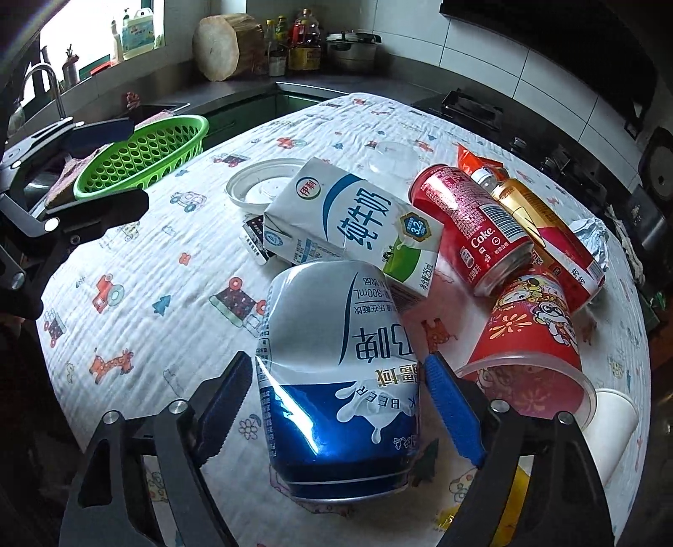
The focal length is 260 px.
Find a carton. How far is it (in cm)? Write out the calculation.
Position in the image: (328, 213)
Edge pixels: (275, 197), (434, 268)
Span in pixels = sqrt((434 - 275)^2 + (268 - 197)^2) = 174 px
Real span: about 10.4 cm
Distance = focal length * real span / span in pixels = 260 * 10.4 / 174 = 15.5 cm
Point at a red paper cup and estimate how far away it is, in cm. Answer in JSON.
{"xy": [524, 361], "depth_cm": 8.1}
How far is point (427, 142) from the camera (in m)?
0.362
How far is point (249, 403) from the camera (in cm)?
13.5
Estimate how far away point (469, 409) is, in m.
0.071
